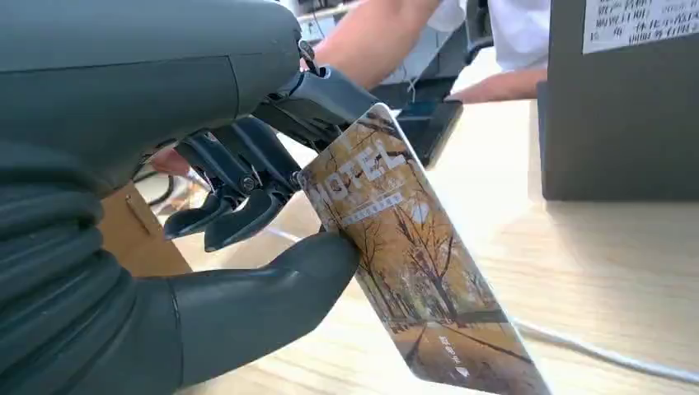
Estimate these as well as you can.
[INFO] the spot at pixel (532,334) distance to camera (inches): 7.8
